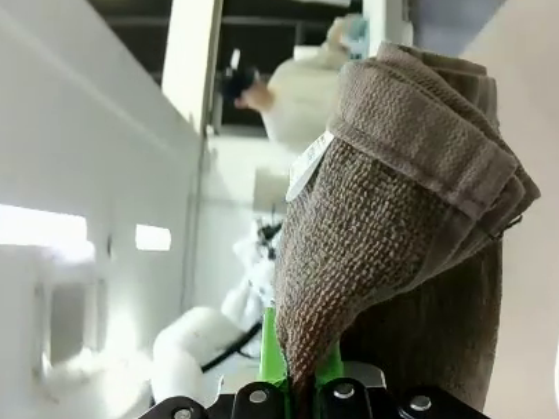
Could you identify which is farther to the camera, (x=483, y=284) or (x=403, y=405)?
(x=483, y=284)

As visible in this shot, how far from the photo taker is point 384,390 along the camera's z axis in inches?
3.99

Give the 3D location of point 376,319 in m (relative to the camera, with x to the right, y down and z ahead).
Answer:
(0.026, 0.030, 0.133)

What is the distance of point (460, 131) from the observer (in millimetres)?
109

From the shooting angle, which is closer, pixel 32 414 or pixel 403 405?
pixel 403 405

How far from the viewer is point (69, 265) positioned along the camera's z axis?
11.030 ft

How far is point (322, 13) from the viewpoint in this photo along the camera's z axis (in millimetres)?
5286

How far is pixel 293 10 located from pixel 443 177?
222.62 inches

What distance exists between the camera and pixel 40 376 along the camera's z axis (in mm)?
2993

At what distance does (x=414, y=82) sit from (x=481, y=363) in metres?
0.08

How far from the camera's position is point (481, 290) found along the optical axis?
0.13 metres

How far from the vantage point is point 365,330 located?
5.24 inches

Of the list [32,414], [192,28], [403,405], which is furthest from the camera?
[192,28]

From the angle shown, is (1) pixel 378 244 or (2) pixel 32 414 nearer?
(1) pixel 378 244

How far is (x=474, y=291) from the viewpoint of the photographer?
0.435ft

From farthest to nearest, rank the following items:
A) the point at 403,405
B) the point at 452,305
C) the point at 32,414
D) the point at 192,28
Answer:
1. the point at 192,28
2. the point at 32,414
3. the point at 452,305
4. the point at 403,405

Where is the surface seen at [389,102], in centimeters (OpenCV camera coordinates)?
(2.5, -2.4, 11.1)

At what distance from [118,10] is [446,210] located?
18.819 feet

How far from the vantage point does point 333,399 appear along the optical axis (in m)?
0.10

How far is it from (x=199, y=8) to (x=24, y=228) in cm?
328.2

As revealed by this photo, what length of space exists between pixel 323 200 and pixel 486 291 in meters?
0.06

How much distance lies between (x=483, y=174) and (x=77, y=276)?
373.7 centimetres

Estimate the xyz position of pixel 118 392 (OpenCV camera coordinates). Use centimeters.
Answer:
(-139.0, 159.5, 402.8)
